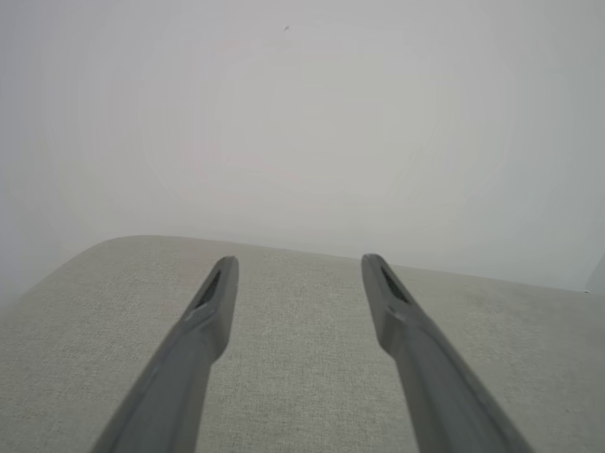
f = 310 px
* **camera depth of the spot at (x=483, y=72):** 517 millimetres.
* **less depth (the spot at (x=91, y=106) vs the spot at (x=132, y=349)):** The spot at (x=132, y=349).
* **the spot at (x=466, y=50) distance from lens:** 500 millimetres.
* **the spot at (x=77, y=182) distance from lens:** 577 millimetres.
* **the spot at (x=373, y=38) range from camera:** 485 millimetres.
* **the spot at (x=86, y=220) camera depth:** 611 millimetres.
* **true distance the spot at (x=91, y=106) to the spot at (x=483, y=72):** 683 millimetres.
